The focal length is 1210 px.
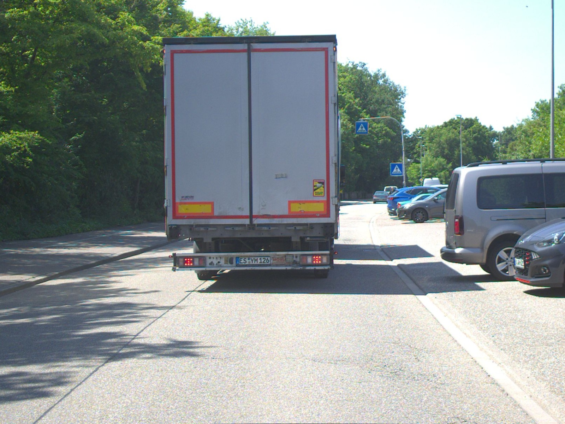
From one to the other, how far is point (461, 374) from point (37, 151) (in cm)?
3099

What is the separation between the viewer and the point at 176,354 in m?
11.1

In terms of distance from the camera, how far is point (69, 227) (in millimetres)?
40364

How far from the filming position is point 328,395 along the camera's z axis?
891 centimetres

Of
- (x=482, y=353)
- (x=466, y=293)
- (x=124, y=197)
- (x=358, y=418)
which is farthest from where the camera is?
(x=124, y=197)

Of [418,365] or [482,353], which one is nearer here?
[418,365]

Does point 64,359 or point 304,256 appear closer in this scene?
point 64,359

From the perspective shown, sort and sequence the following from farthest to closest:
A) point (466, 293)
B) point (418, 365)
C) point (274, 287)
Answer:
point (274, 287)
point (466, 293)
point (418, 365)

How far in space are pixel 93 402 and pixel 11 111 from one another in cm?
2961

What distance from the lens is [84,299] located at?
17495 mm

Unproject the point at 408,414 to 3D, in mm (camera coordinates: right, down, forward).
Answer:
(854, 1368, 8209)

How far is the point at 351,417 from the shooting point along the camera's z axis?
8.07m

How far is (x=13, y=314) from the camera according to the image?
1594 centimetres

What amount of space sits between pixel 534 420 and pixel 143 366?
3.59 meters

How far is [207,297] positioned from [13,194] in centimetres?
2393

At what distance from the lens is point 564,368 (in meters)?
10.2

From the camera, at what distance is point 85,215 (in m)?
43.9

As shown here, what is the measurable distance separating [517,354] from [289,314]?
4.08 meters

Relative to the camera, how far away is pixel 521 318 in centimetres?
1368

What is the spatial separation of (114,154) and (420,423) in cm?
4299

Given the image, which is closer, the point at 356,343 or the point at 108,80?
the point at 356,343

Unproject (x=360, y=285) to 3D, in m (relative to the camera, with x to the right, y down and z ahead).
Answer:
(1.21, 1.14, 18.87)

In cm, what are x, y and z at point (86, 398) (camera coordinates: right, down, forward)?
(-142, 134, 881)
